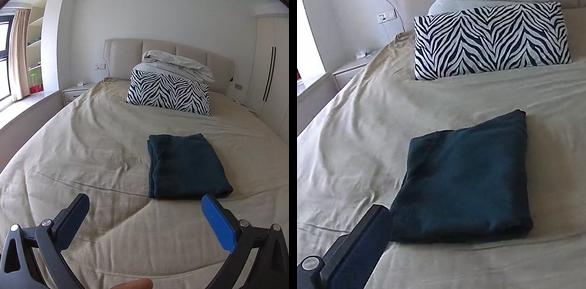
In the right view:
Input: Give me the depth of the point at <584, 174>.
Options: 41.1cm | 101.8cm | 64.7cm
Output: 41.1cm
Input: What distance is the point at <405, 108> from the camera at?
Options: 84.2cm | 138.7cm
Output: 84.2cm
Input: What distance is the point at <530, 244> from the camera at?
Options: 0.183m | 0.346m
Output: 0.346m
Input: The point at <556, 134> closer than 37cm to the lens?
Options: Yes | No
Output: No
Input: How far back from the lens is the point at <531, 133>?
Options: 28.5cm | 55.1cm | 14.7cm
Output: 55.1cm
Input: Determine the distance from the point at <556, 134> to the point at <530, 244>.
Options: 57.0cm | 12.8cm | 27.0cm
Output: 27.0cm
